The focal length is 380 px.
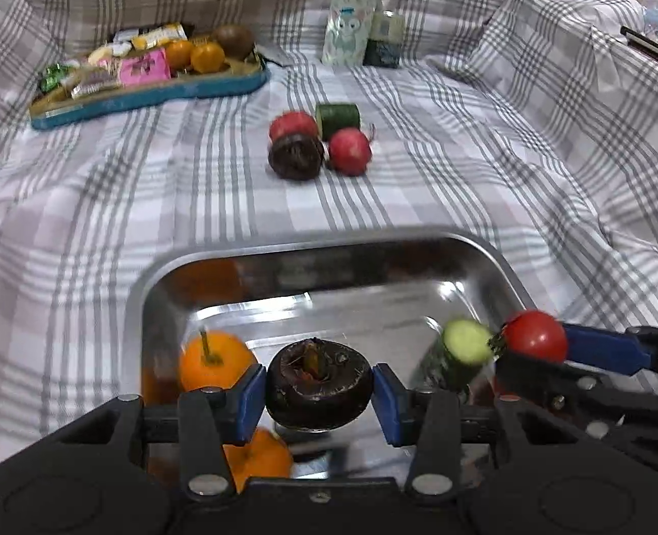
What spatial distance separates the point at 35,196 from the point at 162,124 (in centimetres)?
15.6

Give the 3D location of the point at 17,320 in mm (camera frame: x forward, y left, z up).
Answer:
(167, 185, -29)

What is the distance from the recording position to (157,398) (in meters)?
0.171

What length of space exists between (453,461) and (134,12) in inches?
25.42

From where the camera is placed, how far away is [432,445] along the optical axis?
7.1 centimetres

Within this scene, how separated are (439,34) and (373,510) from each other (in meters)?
0.645

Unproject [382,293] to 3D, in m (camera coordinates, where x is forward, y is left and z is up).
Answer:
(0.259, -0.037, -0.018)

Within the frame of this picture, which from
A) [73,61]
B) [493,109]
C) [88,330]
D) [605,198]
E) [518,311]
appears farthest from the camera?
[493,109]

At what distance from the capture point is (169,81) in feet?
1.184

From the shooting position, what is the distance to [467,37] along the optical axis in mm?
506

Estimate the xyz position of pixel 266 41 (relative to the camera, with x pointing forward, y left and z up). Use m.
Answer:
(0.498, 0.093, 0.344)

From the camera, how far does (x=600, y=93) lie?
1.029 ft

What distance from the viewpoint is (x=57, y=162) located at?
0.955ft

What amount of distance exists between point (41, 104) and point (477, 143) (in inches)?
19.88

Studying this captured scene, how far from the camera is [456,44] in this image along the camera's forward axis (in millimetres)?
520

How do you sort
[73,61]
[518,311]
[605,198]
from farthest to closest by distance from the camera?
[73,61]
[605,198]
[518,311]

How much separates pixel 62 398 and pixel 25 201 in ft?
0.507

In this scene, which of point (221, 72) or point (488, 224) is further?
point (221, 72)

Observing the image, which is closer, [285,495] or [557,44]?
[285,495]

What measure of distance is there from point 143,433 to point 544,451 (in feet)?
0.303

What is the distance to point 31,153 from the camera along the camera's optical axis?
0.299 meters

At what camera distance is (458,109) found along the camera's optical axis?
1.485ft

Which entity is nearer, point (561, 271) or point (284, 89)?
point (561, 271)
